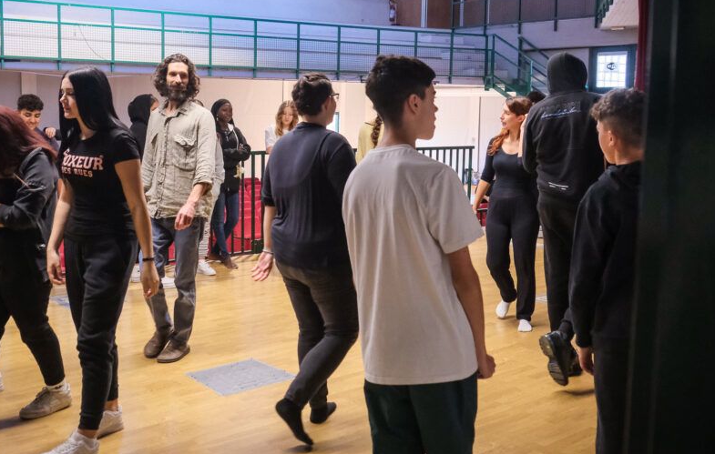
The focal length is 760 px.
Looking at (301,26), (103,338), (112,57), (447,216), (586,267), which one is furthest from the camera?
(301,26)

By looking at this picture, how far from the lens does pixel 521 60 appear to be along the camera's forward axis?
67.6ft

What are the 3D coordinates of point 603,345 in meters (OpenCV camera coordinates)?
(0.81, 0.39, 2.56)

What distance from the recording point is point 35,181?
3532 millimetres

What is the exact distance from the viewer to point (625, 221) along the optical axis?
2.46 m

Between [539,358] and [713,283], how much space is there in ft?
15.8

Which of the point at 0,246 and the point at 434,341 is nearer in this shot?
the point at 434,341

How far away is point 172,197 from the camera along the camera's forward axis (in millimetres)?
4946

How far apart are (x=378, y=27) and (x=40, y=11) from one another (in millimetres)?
8124

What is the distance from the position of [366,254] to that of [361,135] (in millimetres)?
5046

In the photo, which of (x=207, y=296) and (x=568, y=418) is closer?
(x=568, y=418)

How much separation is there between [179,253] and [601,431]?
3044 mm

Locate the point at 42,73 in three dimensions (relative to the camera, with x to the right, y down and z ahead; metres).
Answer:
(-7.35, -3.58, 17.39)

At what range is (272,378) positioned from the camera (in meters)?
4.68

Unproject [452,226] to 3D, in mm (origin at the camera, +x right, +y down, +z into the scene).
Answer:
(270, -3, 2190)

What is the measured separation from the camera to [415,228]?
87.4 inches

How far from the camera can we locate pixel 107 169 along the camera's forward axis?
10.9 feet

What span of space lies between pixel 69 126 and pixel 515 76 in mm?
18615

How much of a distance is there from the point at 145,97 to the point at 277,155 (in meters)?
2.88

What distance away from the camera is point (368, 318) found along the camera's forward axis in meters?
2.37

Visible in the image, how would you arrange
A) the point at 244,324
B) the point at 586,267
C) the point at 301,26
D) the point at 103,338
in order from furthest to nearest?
the point at 301,26, the point at 244,324, the point at 103,338, the point at 586,267

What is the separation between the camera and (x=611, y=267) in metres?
2.50

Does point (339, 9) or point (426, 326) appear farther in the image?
point (339, 9)
